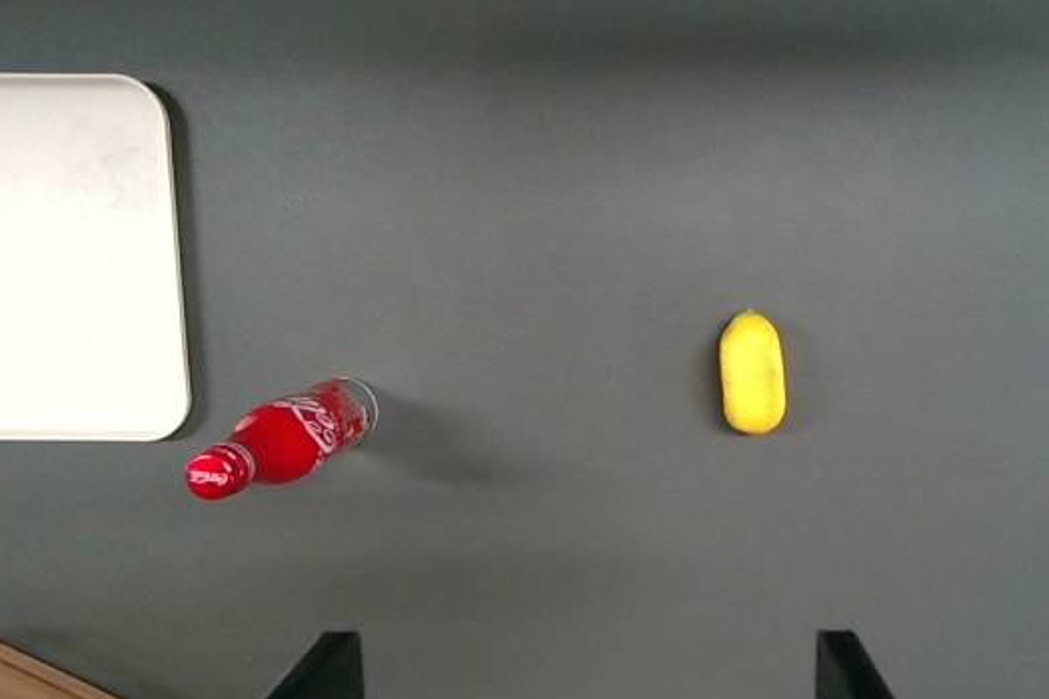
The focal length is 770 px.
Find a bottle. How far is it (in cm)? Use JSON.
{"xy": [292, 432], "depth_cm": 46.5}
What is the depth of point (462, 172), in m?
0.562
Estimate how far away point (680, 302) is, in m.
0.574
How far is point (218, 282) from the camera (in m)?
0.574
